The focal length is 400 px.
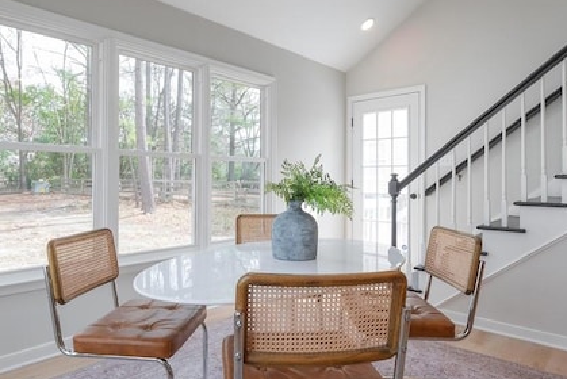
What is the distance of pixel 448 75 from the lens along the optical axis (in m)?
3.99

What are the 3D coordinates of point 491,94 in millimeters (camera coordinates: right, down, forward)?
(1865, -869, 3780)

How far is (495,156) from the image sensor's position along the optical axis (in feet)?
12.4

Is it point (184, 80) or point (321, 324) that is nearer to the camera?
point (321, 324)

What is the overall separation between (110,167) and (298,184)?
1.46 metres

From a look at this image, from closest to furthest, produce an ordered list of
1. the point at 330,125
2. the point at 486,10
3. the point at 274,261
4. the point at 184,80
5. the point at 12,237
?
the point at 274,261, the point at 12,237, the point at 184,80, the point at 486,10, the point at 330,125

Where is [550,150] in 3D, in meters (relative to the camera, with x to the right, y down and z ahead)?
(2.16, -0.32, 3.48)

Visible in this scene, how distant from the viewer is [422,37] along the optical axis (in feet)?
13.5

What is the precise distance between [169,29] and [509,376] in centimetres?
313

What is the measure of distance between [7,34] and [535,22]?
4.02 metres

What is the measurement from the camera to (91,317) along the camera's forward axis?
8.35ft

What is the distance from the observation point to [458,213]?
398 centimetres

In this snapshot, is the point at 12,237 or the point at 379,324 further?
the point at 12,237

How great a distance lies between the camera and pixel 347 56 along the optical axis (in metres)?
4.39

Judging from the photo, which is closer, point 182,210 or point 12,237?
point 12,237

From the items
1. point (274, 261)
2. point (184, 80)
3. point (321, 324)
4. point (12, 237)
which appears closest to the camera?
point (321, 324)

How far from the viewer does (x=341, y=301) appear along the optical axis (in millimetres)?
1132

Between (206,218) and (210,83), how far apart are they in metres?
1.12

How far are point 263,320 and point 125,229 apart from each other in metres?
1.97

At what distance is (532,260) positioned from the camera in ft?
9.66

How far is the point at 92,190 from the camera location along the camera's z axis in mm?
2592

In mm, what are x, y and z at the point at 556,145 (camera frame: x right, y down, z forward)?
(2200, -364, 3456)

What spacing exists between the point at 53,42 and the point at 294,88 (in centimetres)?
228
